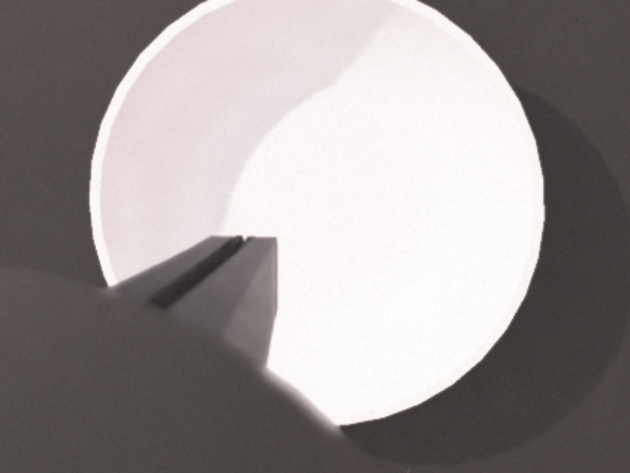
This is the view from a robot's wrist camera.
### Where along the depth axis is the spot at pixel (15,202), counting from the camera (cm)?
29.1 centimeters.

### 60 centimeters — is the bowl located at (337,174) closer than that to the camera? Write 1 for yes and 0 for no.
1

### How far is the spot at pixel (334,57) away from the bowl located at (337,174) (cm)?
3.9 centimeters.

